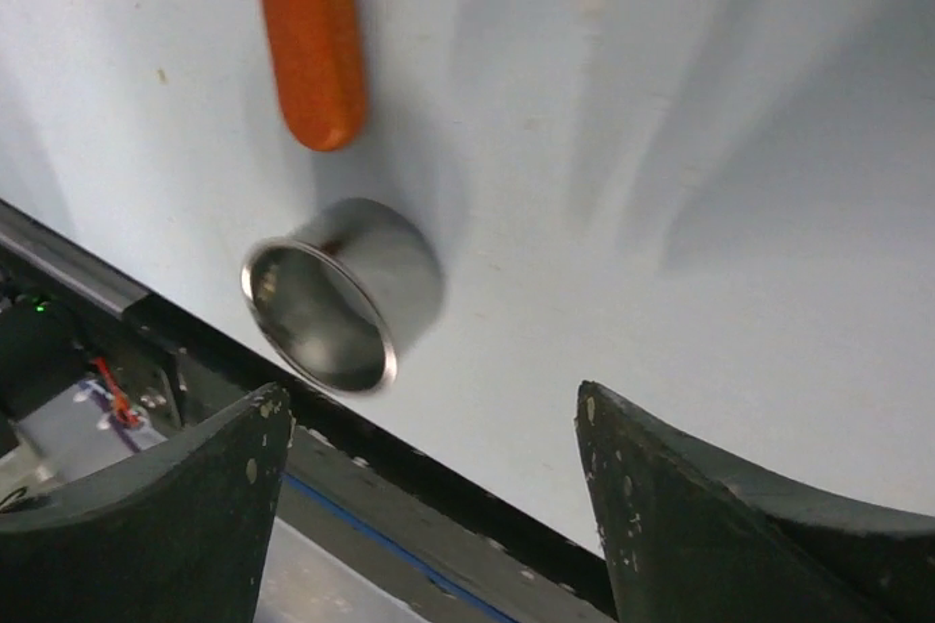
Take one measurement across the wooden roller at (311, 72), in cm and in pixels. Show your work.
Real size ≈ 2.4 cm
Edges: (276, 78), (362, 65)
Apparent size = sqrt((362 - 276)^2 + (78 - 65)^2) = 87 px
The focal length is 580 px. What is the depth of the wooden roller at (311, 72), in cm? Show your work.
Depth = focal length * real size / apparent size = 580 * 2.4 / 87 = 16.0 cm
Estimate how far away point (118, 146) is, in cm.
25.2
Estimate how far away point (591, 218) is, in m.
0.151
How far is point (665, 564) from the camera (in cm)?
9.4
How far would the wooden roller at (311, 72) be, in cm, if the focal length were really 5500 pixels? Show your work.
Depth = focal length * real size / apparent size = 5500 * 2.4 / 87 = 151.7 cm
